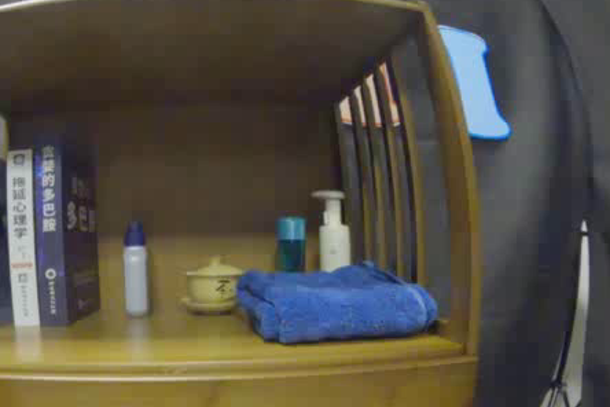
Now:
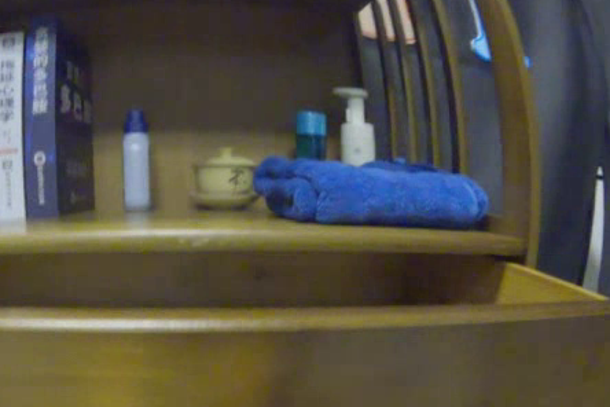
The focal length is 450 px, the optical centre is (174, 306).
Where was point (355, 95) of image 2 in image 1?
[332, 197]
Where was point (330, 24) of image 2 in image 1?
[312, 117]
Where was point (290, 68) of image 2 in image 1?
[275, 165]
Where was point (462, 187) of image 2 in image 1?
[411, 299]
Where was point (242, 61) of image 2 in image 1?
[231, 163]
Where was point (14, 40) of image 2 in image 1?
[24, 157]
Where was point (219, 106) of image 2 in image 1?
[210, 209]
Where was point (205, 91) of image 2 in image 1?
[197, 195]
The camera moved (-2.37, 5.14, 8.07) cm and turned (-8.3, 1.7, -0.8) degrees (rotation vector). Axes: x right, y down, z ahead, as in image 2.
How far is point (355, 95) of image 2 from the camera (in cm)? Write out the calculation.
Same point in image 1: (332, 197)
Lens distortion: too large to triangulate
Depth by eye ≈ 48.6 cm
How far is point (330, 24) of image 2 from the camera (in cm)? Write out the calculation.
Same point in image 1: (312, 117)
Lens distortion: too large to triangulate
Depth by eye ≈ 52.8 cm
